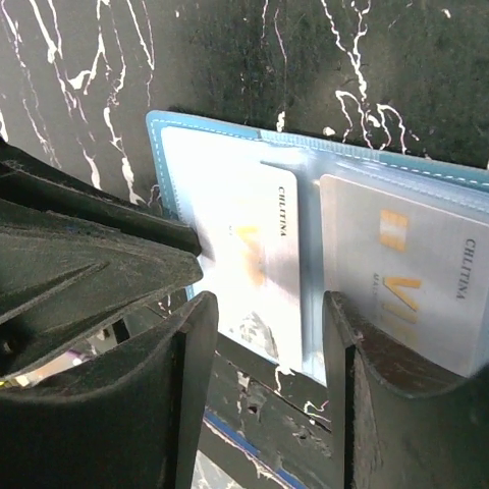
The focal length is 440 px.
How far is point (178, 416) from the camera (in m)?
0.10
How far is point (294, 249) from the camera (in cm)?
15.0
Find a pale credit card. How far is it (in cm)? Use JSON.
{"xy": [411, 254], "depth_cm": 12.1}
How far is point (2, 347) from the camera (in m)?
0.15
